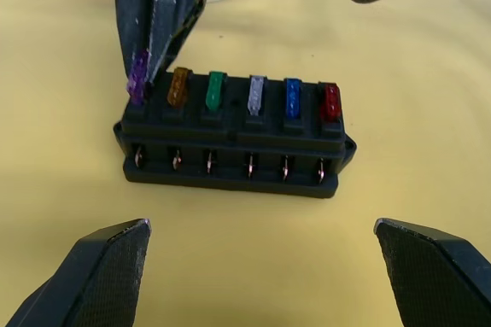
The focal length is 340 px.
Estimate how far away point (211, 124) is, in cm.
13.9
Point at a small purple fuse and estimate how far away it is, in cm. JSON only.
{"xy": [138, 72], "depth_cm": 12.9}
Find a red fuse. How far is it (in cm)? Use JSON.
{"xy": [330, 108], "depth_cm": 13.9}
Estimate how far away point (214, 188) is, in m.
0.156
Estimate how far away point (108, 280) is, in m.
0.070
